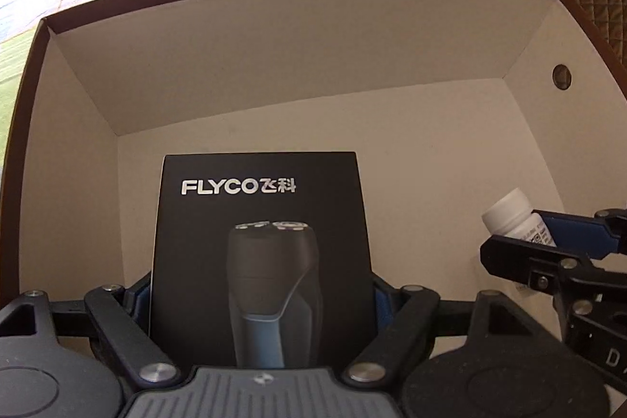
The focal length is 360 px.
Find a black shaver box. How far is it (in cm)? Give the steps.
Location: (261, 253)
Edge pixels: (154, 261), (369, 261)
Size in the image = 369 - 154 = 215 px
Real size ≈ 7.7 cm
Distance from the camera = focal length × real size / size in the image = 360 × 7.7 / 215 = 12.9 cm
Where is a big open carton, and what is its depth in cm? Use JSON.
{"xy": [31, 81], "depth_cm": 13.0}
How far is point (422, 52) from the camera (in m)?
0.224
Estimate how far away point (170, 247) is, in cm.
12.3
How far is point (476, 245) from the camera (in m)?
0.211
